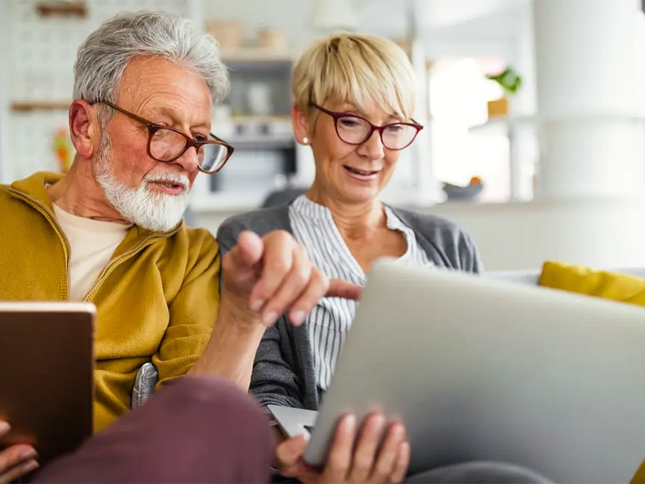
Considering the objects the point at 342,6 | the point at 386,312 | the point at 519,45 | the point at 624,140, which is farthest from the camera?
the point at 519,45

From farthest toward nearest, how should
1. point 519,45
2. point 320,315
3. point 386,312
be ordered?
point 519,45 > point 320,315 > point 386,312

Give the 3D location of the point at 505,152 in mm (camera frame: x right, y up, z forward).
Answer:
(1874, 917, 7941)

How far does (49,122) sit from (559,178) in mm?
4157

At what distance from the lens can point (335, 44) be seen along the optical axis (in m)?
1.70

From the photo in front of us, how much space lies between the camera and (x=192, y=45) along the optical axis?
1.54 m

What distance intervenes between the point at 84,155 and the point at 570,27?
2344 mm

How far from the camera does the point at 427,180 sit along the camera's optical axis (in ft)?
23.0

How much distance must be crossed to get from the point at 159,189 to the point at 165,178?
0.08ft

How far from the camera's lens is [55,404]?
35.7 inches

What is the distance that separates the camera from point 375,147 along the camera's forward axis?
1.64m

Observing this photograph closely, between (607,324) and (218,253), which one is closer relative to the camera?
(607,324)

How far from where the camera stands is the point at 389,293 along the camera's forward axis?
812 millimetres

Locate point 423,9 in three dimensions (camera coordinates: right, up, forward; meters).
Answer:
(0.85, 1.95, 6.53)

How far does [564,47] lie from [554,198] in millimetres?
644

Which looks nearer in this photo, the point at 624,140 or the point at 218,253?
the point at 218,253

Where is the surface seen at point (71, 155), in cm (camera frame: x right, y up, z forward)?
(-187, 65, 583)

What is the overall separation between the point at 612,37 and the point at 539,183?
66 centimetres

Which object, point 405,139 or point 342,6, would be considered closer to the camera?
point 405,139

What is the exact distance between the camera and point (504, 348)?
86 cm

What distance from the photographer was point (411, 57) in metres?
6.56

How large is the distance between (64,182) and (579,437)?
3.80ft

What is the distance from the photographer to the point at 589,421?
920mm
